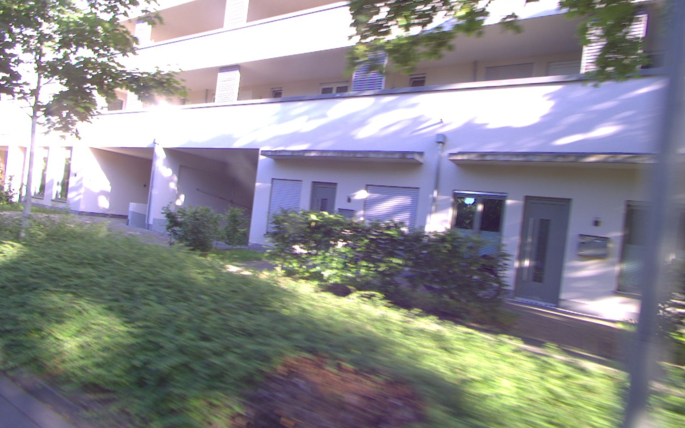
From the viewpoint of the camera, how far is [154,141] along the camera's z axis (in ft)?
58.6

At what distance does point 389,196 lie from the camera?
11.9 meters

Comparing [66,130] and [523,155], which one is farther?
[523,155]

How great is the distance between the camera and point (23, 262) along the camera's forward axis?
4872mm

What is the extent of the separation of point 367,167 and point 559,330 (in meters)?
6.94

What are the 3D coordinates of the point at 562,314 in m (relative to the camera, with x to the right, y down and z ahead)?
(4.68, 2.06, 8.54)

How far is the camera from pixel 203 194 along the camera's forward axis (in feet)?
66.1

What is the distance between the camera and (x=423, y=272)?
284 inches

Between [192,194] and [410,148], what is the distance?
1227cm

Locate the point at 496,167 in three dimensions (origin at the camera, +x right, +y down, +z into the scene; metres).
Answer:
(3.90, -1.13, 10.29)

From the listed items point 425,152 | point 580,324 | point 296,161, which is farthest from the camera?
point 296,161

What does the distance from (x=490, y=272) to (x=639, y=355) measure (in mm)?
2907

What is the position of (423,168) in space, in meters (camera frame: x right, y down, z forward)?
(2.27, -1.23, 11.37)

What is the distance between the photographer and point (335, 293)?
8.11 metres

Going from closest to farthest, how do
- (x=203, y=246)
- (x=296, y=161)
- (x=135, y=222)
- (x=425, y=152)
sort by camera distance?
(x=203, y=246)
(x=425, y=152)
(x=296, y=161)
(x=135, y=222)

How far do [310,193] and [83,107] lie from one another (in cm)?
730

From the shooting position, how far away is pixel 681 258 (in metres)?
1.71

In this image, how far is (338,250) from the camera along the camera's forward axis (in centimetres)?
817

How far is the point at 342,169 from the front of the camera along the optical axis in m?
12.8

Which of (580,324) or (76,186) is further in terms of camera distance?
(76,186)

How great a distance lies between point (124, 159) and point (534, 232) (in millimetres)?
21927

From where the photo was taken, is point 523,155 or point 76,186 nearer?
point 523,155

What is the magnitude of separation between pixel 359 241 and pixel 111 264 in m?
4.43
